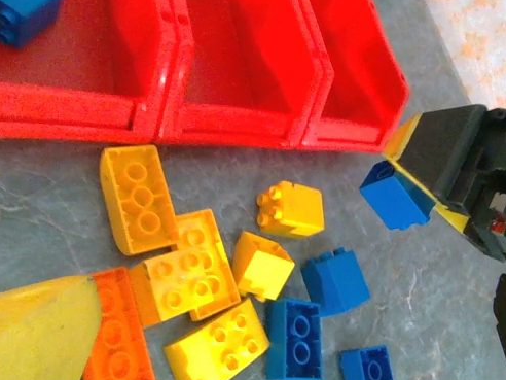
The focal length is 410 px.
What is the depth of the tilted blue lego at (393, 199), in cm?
27.1
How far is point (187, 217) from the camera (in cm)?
26.5
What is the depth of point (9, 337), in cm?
6.9
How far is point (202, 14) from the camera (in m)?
0.367
